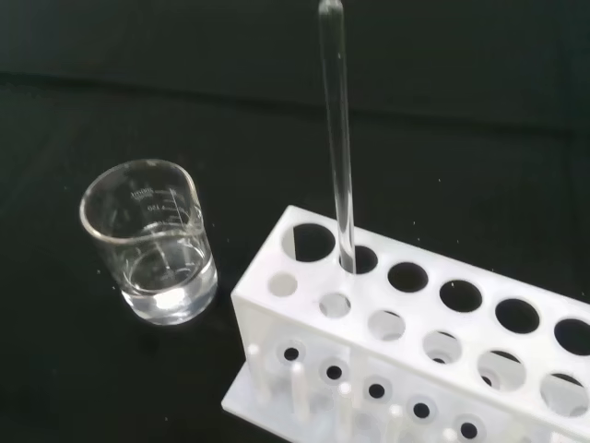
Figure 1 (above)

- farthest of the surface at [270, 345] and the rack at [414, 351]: The surface at [270, 345]
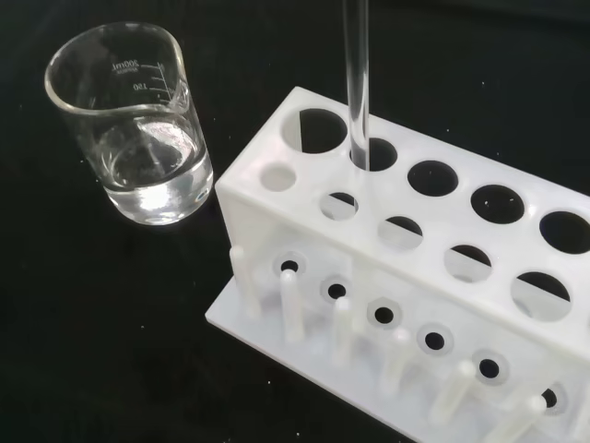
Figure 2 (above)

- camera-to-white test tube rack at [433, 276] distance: 215mm
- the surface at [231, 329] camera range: 299mm
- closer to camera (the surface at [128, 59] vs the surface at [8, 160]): The surface at [128, 59]
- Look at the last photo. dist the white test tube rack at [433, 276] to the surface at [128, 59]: 206mm
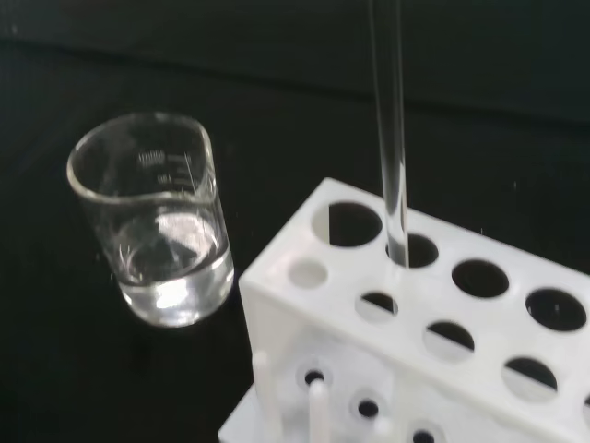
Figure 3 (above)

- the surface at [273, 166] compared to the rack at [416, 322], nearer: The rack at [416, 322]
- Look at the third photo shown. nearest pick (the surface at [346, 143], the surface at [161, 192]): The surface at [161, 192]
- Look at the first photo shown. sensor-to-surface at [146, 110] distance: 543mm
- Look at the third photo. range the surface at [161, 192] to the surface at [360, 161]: 152mm
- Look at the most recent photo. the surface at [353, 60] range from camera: 501mm
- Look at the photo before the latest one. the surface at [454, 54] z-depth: 413mm
